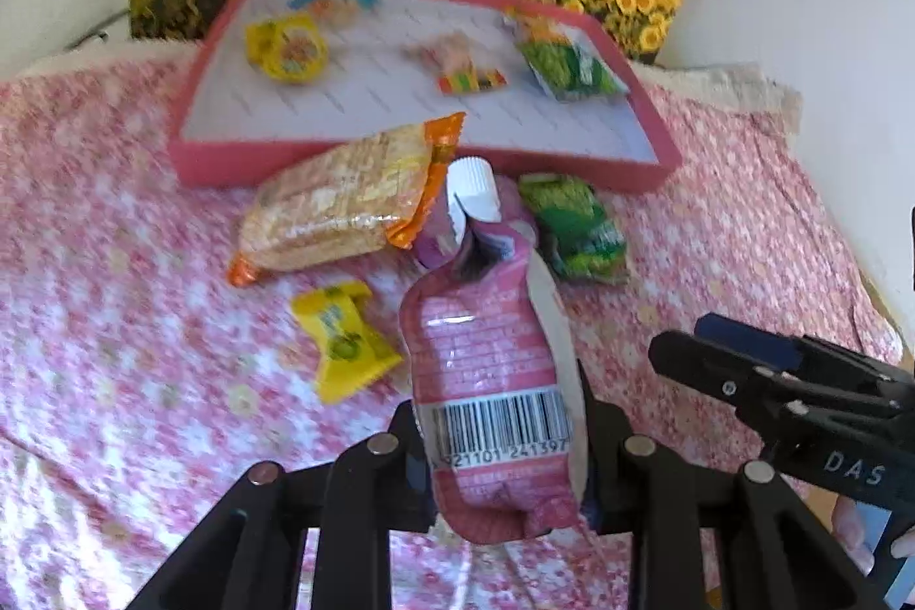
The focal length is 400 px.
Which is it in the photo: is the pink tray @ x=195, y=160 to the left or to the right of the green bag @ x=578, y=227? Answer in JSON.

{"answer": "left"}

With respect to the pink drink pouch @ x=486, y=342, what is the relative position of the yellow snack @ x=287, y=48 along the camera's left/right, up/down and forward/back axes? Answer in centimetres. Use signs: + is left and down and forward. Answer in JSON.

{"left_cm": 12.0, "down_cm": -13.8, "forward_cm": 10.1}

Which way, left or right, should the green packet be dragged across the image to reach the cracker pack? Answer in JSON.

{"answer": "left"}

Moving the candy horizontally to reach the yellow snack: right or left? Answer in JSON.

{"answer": "left"}

